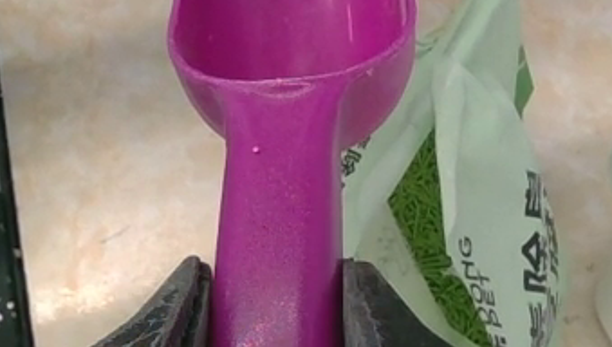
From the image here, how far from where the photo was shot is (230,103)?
0.16 m

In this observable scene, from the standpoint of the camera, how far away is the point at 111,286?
483 millimetres

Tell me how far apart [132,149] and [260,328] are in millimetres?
420

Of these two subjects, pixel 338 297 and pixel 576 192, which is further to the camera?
pixel 576 192

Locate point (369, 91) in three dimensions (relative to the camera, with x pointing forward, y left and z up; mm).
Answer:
(167, -14, 18)

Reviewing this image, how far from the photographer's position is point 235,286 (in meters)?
0.13

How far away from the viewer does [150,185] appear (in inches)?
20.39

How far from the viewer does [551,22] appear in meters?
0.58

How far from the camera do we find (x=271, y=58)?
0.22 meters

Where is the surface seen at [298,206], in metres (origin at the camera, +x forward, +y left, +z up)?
(0.144, 0.001, -0.006)

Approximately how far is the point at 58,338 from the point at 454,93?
0.30 metres

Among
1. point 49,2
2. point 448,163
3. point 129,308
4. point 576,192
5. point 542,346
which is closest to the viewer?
point 448,163

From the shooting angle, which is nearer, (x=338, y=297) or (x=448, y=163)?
(x=338, y=297)

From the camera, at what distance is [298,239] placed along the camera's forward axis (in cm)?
13.9

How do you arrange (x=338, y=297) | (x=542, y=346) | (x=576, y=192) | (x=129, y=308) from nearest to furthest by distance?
(x=338, y=297) < (x=542, y=346) < (x=129, y=308) < (x=576, y=192)

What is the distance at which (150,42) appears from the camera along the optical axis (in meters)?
0.58

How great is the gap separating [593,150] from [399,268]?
219 mm

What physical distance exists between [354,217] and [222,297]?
0.559ft

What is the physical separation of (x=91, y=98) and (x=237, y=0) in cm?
36.6

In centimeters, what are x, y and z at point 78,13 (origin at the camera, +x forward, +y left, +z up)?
(59.5, 17.4, 12.2)

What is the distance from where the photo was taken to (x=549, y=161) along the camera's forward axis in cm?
52.3
